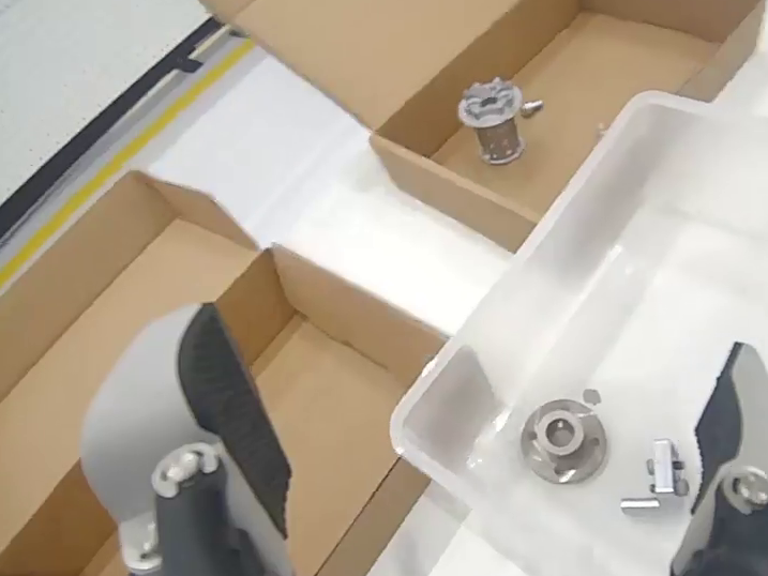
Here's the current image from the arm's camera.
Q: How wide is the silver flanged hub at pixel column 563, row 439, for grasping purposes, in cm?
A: Approximately 5.6 cm
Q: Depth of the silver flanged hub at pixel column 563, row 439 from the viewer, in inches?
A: Approximately 13.5 in
